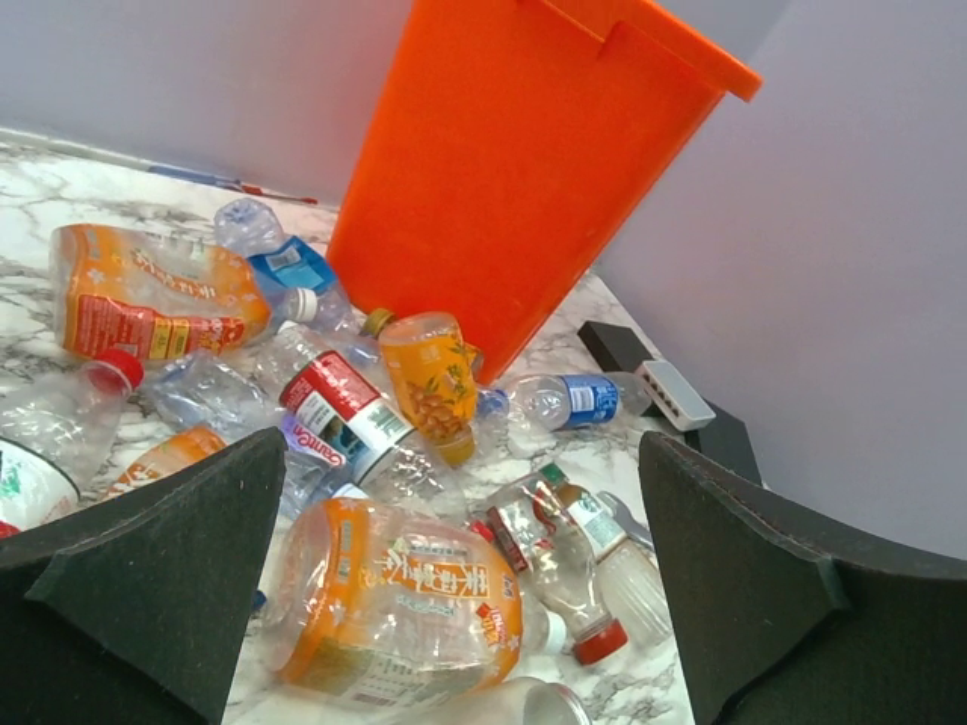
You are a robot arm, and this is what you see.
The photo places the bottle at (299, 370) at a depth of seventeen inches.
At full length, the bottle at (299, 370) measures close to eight inches.
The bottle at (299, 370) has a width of two inches.
